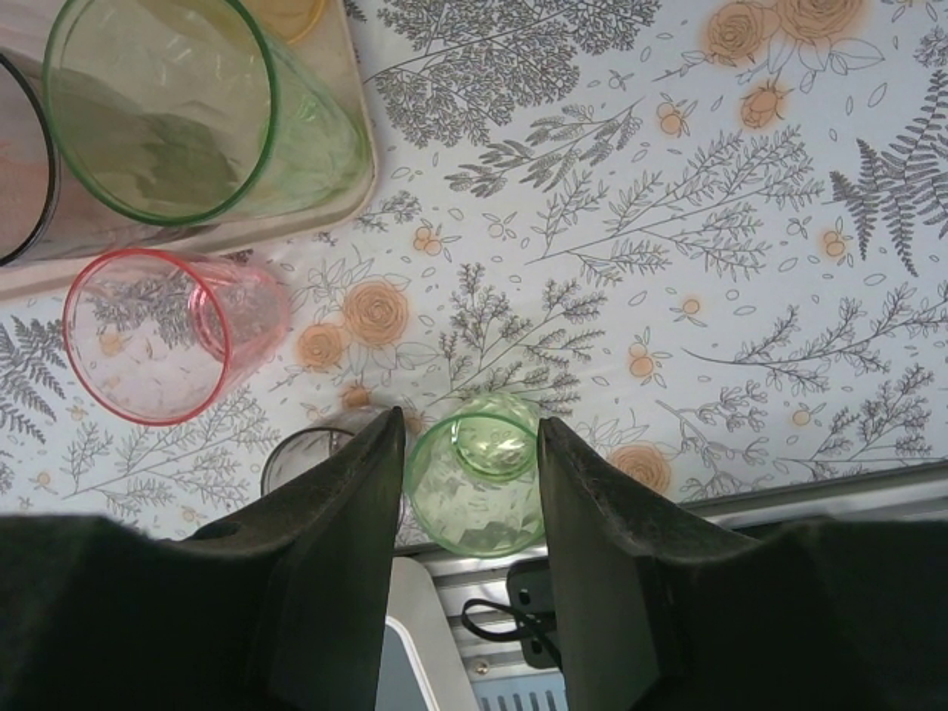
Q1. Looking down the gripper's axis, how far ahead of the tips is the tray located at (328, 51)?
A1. 24.5 centimeters.

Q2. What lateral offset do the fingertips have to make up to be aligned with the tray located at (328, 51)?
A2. 8.0 centimeters left.

